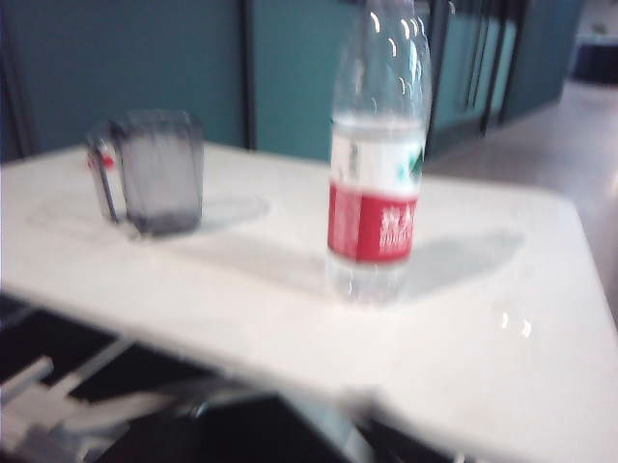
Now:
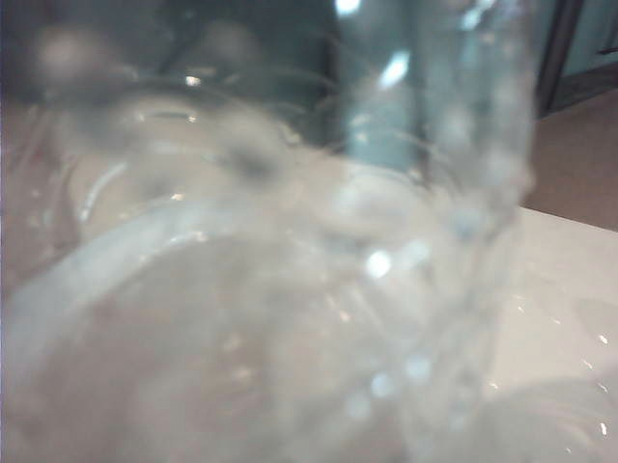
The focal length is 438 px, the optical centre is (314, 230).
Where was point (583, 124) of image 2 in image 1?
[456, 168]
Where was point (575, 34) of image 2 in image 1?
[440, 97]
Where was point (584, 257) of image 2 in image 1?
[427, 188]
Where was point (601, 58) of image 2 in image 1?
[462, 115]
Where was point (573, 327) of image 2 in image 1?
[420, 207]
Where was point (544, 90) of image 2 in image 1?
hidden
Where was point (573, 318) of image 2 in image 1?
[421, 205]
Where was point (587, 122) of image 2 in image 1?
[459, 166]
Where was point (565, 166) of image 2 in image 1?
hidden
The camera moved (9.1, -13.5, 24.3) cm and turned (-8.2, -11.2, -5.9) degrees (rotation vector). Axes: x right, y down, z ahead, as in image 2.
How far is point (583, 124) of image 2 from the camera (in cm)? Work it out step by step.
In image 1: (456, 168)
Lens distortion: small
With the camera's turn undone = (456, 168) rotated by (8.2, 11.2, 5.9) degrees = (575, 115)
Shift in y = 115 − 124 = -9 px, too small to triangulate
Estimated depth ≈ 309.4 cm
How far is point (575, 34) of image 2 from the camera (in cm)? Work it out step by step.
In image 1: (440, 97)
Lens distortion: small
With the camera's turn undone = (440, 97) rotated by (8.2, 11.2, 5.9) degrees = (569, 30)
Shift in x = 569 − 575 = -6 px, too small to triangulate
Estimated depth ≈ 309.6 cm
